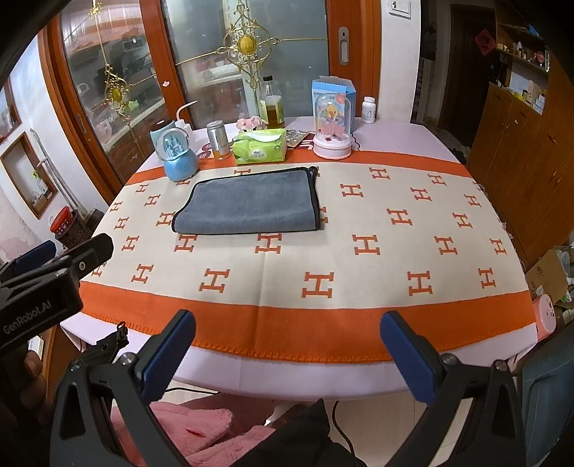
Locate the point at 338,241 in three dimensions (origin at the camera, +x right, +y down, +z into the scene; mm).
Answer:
(90, -10, 386)

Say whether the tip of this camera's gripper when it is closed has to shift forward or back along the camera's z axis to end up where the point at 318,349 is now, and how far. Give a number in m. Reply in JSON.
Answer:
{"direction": "forward", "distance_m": 0.150}

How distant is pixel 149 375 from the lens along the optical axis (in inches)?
2.43

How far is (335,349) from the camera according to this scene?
0.28 meters

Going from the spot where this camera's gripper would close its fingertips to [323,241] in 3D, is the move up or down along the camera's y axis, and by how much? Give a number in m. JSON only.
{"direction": "up", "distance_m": 0.046}

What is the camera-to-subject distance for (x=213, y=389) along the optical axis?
10.08 inches

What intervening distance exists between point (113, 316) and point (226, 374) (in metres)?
0.27

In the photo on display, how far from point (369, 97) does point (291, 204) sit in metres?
0.58

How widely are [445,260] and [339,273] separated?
0.699 feet

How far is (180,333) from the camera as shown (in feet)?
0.30

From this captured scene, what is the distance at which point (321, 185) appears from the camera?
0.48 m

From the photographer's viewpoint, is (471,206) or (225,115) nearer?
(471,206)

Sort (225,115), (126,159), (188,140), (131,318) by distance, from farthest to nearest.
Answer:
(126,159) → (225,115) → (188,140) → (131,318)

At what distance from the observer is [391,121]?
0.72 meters

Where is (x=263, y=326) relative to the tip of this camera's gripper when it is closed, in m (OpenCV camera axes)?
(-0.036, 0.080, 0.177)

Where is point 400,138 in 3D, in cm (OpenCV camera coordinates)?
(39.0, -37.3, 62.0)

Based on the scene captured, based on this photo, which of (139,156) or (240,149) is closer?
(240,149)

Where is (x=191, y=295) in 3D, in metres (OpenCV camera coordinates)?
(-0.165, 0.083, 0.344)

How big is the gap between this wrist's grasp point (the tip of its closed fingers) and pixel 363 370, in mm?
208

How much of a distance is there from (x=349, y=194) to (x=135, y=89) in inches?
83.30

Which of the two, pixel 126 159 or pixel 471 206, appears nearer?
pixel 471 206

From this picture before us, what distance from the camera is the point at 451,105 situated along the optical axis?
1.99 meters

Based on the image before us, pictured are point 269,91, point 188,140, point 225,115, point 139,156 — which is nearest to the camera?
point 188,140

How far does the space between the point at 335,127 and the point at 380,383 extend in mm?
545

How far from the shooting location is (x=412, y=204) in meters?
0.43

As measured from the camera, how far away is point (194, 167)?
55.1 centimetres

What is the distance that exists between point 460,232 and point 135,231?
762 millimetres
